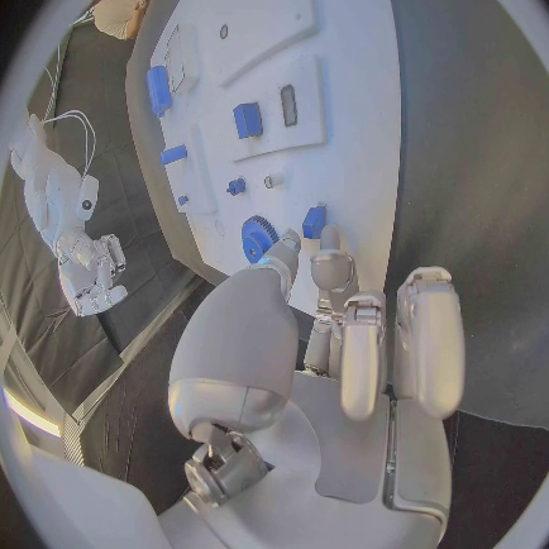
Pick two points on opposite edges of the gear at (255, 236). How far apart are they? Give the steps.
Actual span ≈ 4.4 cm
Edge pixels: (243, 249), (269, 223)
Apparent span = sqrt((269 - 243)^2 + (249 - 223)^2) = 37 px
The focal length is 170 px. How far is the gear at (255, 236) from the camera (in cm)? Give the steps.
Distance from the camera = focal length * actual span / apparent span = 170 * 4.4 / 37 = 20.2 cm
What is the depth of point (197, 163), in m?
0.19
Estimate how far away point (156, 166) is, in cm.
32.9
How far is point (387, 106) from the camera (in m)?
0.08
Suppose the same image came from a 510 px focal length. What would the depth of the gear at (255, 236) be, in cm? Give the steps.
Distance from the camera = focal length * actual span / apparent span = 510 * 4.4 / 37 = 60.6 cm
